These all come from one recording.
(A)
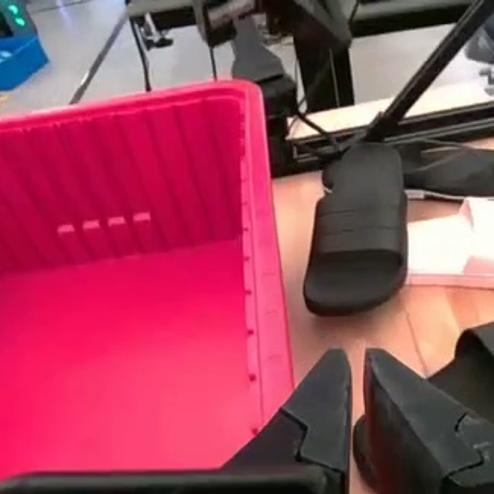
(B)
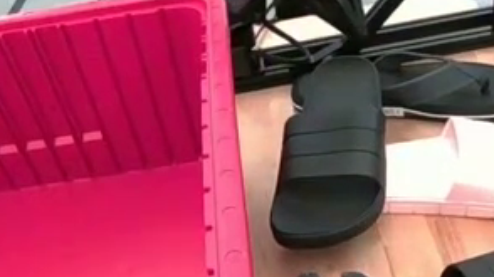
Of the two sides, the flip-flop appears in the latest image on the right.
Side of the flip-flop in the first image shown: right.
